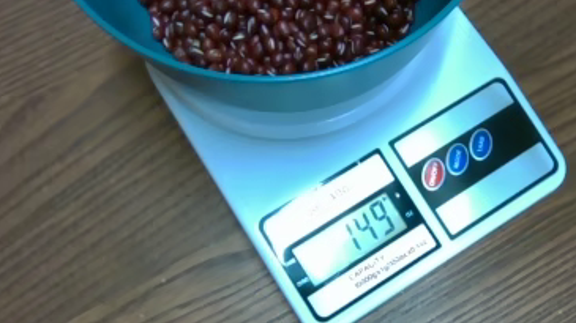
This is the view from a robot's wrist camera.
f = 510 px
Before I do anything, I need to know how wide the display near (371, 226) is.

0.8in.

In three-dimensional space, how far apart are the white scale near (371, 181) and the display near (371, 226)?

0.8in.

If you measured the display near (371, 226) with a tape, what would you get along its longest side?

2.0in.

